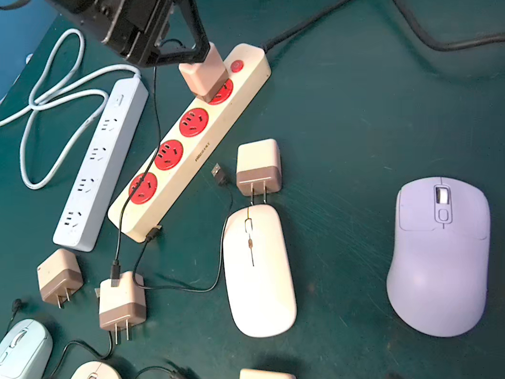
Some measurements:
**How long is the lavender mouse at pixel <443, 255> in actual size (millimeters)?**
113 millimeters

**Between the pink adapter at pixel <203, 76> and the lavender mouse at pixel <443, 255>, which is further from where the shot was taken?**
the pink adapter

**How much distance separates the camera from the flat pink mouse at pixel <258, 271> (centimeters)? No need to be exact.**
28 centimeters

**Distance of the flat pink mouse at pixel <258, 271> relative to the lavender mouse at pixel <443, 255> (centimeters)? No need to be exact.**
13 centimeters

